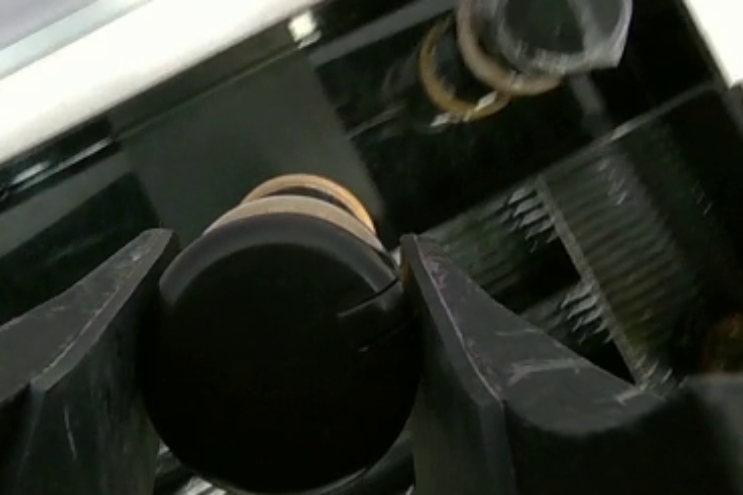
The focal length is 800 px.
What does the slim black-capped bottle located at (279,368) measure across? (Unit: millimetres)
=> 42 millimetres
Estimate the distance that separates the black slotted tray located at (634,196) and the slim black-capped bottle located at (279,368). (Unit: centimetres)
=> 23.5 centimetres
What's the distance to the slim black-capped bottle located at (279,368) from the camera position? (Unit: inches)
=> 4.4 inches
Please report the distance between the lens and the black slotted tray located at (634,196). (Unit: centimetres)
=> 30.8 centimetres
